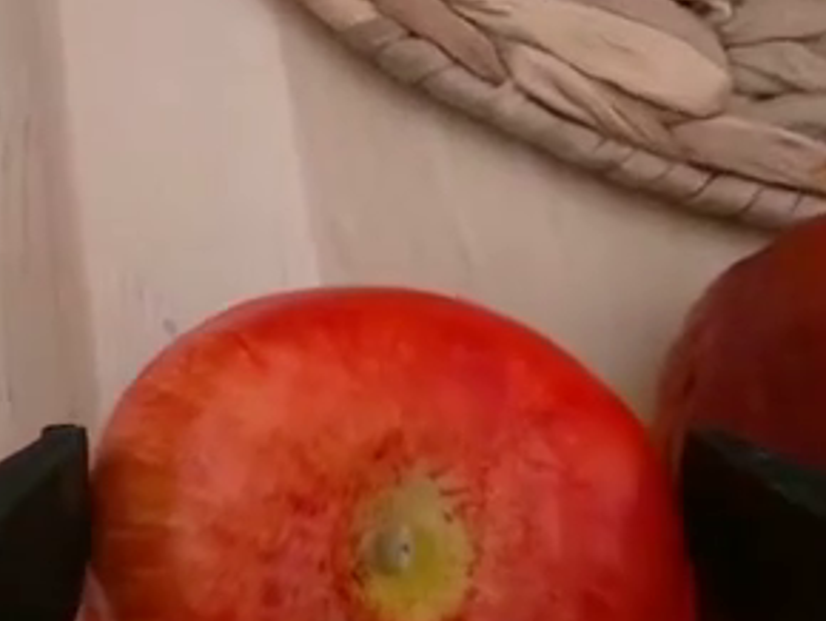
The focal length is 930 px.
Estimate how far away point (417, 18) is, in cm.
16.4
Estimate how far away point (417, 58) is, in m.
0.17
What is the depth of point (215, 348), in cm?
10.4
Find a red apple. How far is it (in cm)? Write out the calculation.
Pixel: (391, 588)
Opposite edges: (95, 549), (682, 549)
Apparent span = 682 - 95 = 587 px
Actual span ≈ 6.5 cm
Depth = focal length · actual span / apparent span = 930 · 6.5 / 587 = 10.3 cm
